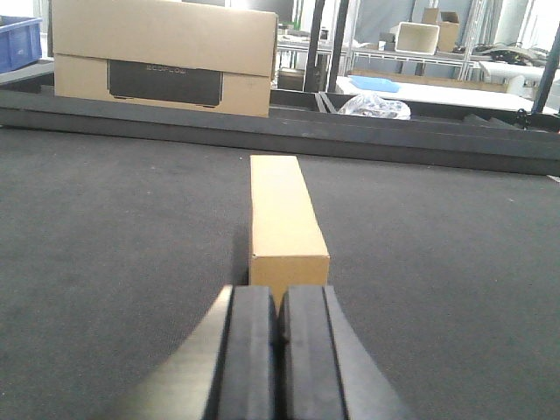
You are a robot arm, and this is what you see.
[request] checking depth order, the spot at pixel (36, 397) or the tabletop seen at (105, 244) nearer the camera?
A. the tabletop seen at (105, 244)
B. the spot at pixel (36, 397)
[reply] B
